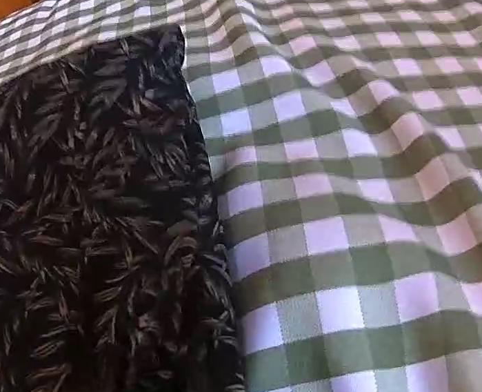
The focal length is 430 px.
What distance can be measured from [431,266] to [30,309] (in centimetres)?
14.3

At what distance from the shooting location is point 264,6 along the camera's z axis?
290 millimetres

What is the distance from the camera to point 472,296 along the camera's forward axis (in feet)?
0.449

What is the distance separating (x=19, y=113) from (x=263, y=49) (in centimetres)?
14.0

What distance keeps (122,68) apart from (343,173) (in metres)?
0.107

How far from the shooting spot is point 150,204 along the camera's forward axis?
14.3 centimetres

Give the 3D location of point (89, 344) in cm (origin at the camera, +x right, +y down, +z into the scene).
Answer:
(-4.6, 4.5, 11.9)

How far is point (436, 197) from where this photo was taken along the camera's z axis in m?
0.167

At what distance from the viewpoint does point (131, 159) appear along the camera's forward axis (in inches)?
6.13

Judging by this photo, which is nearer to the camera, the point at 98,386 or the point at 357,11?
the point at 98,386

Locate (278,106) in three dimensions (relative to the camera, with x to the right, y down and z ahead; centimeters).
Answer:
(2.0, -4.5, 21.4)

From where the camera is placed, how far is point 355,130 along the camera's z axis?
0.199m

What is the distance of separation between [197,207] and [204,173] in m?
0.015

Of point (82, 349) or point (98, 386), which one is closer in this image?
point (98, 386)

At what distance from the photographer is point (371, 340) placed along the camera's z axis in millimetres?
132

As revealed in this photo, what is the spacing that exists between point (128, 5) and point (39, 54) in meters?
0.090

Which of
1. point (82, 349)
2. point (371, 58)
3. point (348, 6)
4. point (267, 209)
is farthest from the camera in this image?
point (348, 6)

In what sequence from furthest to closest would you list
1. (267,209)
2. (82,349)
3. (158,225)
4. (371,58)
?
(371,58)
(267,209)
(158,225)
(82,349)

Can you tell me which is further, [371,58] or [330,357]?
[371,58]

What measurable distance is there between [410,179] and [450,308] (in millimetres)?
61

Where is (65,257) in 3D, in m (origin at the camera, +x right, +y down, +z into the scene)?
(-0.060, 0.021, 0.138)

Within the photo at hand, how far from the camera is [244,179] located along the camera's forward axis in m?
0.186

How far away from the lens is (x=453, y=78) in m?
0.217
